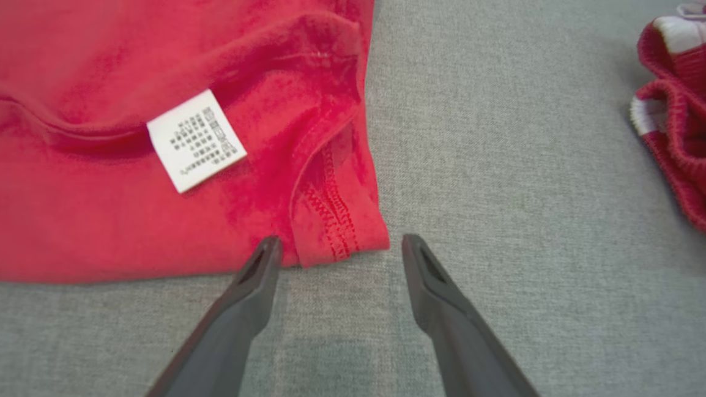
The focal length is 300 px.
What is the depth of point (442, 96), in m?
0.157
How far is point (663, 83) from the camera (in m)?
0.148
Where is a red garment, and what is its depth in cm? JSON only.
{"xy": [64, 211], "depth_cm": 11.0}
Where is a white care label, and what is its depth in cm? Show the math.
Location: (195, 139)
Endpoints: (161, 160), (228, 121)
Size in the image = sqrt((228 - 161)^2 + (160 - 121)^2) = 78 px
True size: about 2.6 cm
Distance from the camera = focal length * true size / size in the image = 300 * 2.6 / 78 = 10.0 cm
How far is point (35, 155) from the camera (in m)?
0.117
